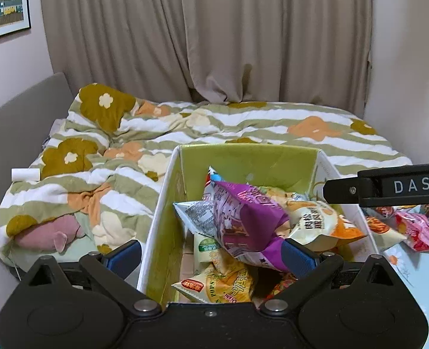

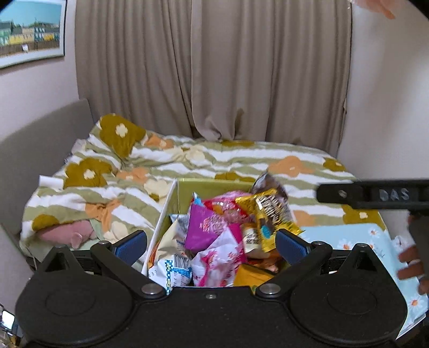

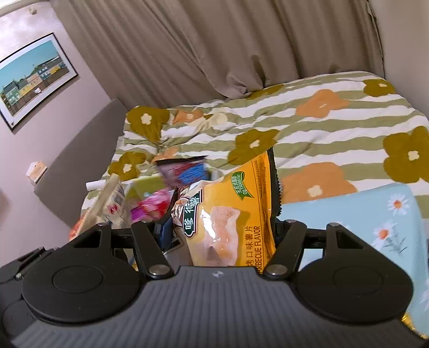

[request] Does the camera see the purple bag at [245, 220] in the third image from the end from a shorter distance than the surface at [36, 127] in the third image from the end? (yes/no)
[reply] Yes
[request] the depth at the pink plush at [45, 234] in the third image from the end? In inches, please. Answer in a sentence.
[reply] The depth of the pink plush at [45, 234] in the third image from the end is 21.1 in.
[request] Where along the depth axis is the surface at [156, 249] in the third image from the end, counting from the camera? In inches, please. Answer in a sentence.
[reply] The range from the camera to the surface at [156, 249] in the third image from the end is 8.6 in.
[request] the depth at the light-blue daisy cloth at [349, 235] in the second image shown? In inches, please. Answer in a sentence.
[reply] From where the picture was taken, the light-blue daisy cloth at [349, 235] in the second image shown is about 18.6 in away.
